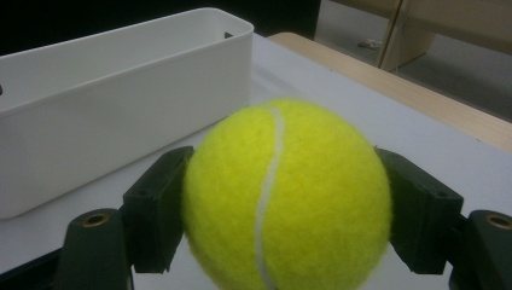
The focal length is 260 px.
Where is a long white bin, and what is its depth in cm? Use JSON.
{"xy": [114, 103], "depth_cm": 21.0}
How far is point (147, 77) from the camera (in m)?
0.216
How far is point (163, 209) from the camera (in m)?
0.067
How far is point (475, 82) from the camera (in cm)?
163.4
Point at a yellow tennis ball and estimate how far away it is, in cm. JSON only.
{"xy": [284, 193], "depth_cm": 5.9}
